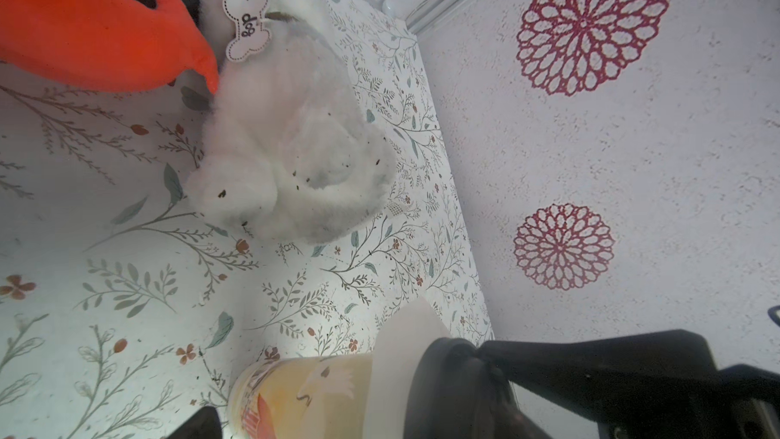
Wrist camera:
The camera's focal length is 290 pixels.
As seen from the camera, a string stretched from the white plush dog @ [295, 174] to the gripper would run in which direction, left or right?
right
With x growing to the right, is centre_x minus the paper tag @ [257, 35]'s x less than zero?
no
